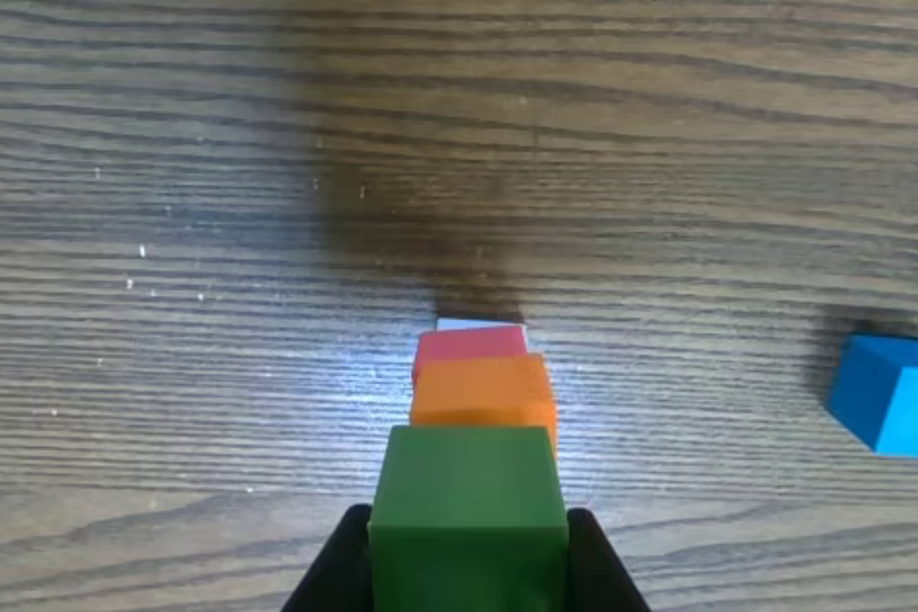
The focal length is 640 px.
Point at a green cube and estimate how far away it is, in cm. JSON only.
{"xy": [468, 517], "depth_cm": 8.7}
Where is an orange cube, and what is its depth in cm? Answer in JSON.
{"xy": [476, 390], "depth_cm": 12.5}
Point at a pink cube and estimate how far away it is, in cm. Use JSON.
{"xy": [497, 342], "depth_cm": 15.3}
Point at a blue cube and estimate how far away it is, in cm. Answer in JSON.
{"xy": [915, 392], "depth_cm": 16.7}
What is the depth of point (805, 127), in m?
0.17
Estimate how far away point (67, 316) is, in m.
0.19
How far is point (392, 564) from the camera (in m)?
0.09
